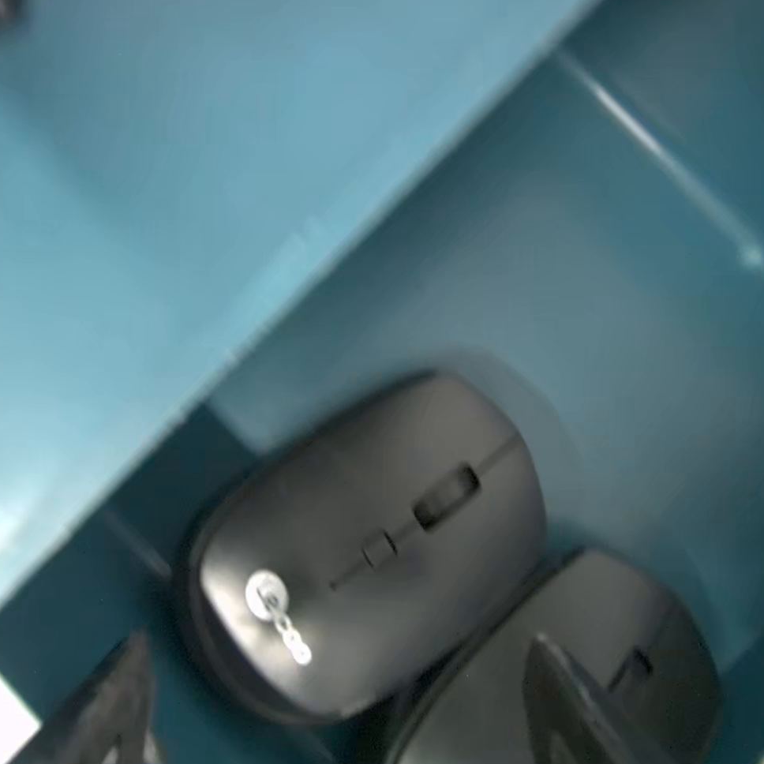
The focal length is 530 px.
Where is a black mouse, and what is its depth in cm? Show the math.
Location: (353, 560)
Endpoints: (204, 670), (521, 438)
Span in the image = √((521 − 204)² + (670 − 438)²) = 393 px
True span ≈ 10.3 cm
Depth = focal length × true span ÷ span in the image = 530 × 10.3 ÷ 393 = 13.9 cm
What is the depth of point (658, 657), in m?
0.15
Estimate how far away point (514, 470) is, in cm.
15.3
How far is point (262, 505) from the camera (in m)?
0.14
